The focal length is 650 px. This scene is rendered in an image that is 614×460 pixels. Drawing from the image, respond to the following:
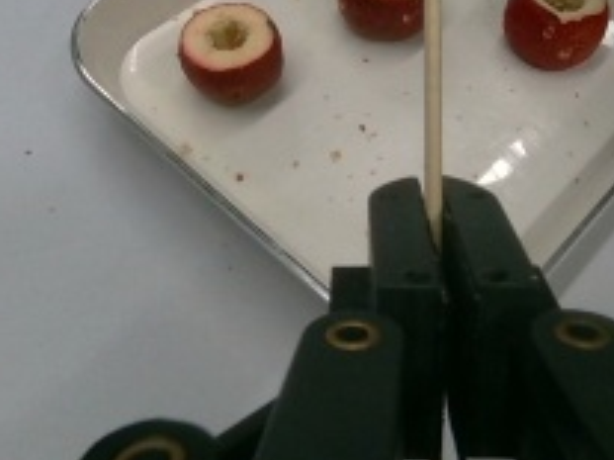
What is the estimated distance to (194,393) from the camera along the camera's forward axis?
153 mm

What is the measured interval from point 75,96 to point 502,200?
0.130 meters

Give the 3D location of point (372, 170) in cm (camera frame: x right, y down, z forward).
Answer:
(1.8, -1.7, 17.8)

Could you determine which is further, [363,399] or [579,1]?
[579,1]

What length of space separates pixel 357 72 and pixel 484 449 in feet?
0.466

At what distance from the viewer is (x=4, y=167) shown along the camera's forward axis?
18.7 cm

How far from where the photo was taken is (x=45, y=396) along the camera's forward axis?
154 mm

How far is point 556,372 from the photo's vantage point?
6.0 cm

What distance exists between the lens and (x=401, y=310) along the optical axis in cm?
7.4

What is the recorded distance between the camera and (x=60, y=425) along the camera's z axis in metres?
0.151

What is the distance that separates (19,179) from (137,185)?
33 mm

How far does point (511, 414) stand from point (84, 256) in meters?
0.129

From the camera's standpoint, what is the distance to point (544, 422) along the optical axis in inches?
2.54

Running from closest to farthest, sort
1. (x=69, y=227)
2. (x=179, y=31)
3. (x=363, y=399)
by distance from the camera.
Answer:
(x=363, y=399), (x=69, y=227), (x=179, y=31)

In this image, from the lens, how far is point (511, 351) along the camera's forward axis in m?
0.071

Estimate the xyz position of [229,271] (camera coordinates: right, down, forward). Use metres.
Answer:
(-0.019, 0.010, 0.168)

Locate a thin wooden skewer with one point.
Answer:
(431, 19)

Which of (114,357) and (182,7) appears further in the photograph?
(182,7)
